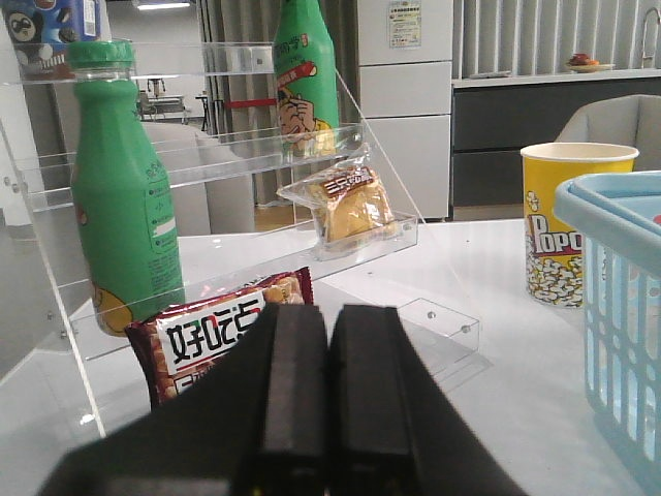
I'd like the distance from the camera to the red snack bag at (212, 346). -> 352 mm, roughly.
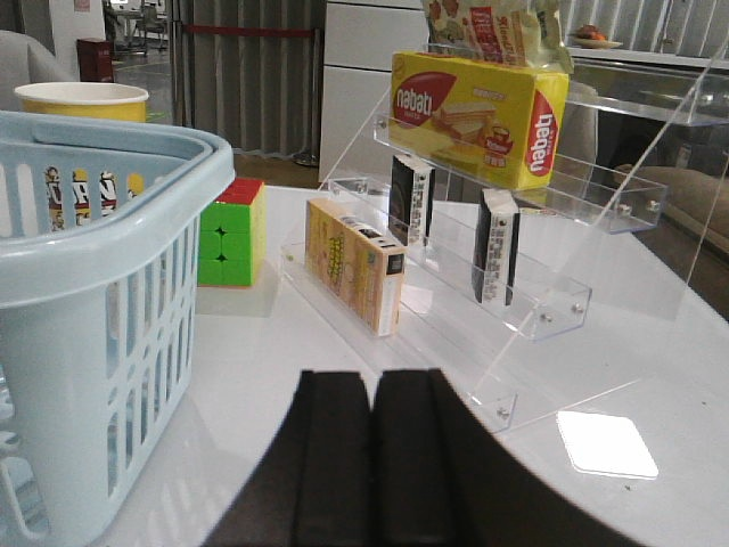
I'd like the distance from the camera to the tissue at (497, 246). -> 399 mm, roughly.
